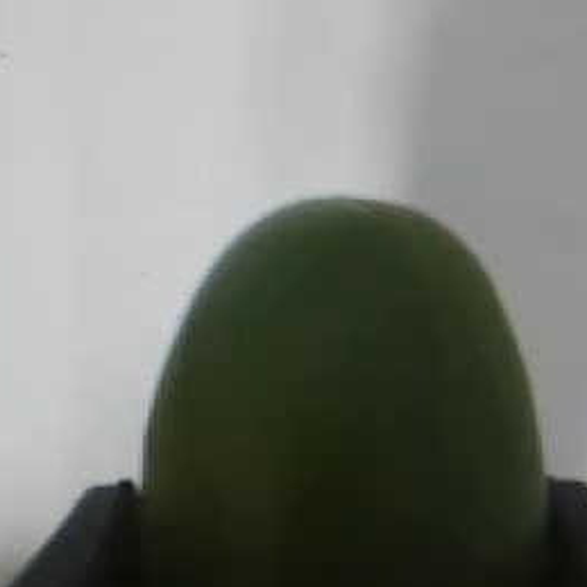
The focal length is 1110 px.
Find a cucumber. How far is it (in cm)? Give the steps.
Position in the image: (343, 511)
Edge pixels: (139, 549), (540, 561)
Size in pixels = √((540 - 139)² + (561 - 549)²) = 401 px
Real size ≈ 3.7 cm
Distance from the camera = focal length × real size / size in pixels = 1110 × 3.7 / 401 = 10.2 cm
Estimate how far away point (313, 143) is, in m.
0.209
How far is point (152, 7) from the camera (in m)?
0.211
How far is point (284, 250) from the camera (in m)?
0.105
